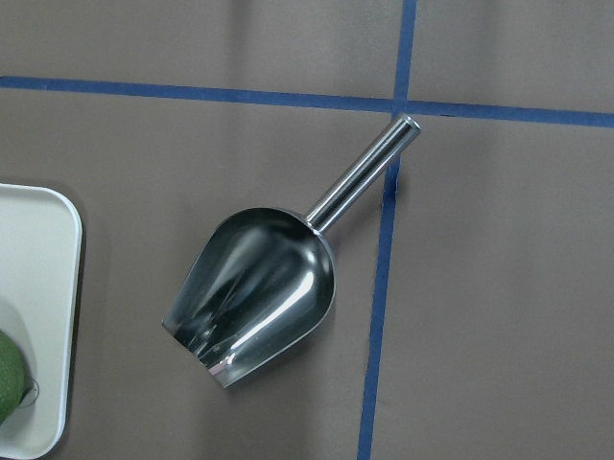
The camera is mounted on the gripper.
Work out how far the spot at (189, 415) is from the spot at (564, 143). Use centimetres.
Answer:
35.5 cm
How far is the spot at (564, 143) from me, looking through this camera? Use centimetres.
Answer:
32.1 cm
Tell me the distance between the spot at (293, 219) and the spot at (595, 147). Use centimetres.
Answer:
22.4 cm
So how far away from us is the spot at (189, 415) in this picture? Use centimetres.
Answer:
35.8 cm
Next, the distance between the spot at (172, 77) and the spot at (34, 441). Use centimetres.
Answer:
32.2 cm
